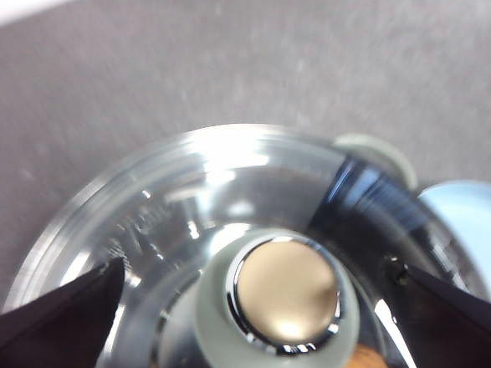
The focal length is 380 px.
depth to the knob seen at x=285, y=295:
14.3 cm
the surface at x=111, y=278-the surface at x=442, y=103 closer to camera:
the surface at x=111, y=278
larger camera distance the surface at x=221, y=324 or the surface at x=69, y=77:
the surface at x=69, y=77
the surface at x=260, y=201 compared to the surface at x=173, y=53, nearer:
the surface at x=260, y=201
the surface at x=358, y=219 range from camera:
25.5 cm
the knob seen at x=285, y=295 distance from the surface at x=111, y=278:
6.3 cm
